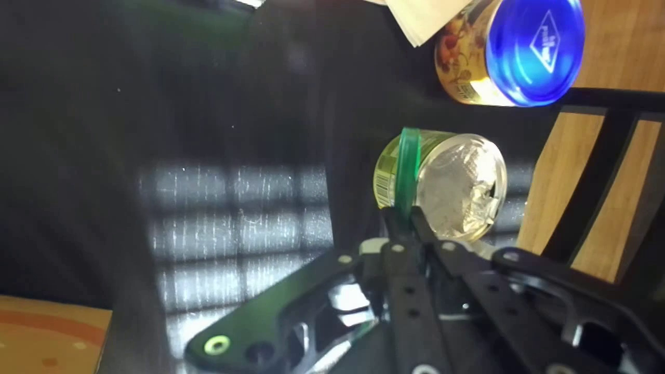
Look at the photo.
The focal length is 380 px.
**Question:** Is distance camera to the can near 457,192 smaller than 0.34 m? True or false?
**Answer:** true

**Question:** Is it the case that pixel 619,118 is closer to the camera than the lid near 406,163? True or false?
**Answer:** false

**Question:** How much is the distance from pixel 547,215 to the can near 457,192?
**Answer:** about 1.499 m

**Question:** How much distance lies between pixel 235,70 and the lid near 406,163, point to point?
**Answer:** about 0.147 m

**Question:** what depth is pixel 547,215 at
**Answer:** about 1.537 m

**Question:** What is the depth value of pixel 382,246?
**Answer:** about 0.130 m

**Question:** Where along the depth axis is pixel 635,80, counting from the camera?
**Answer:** about 1.555 m

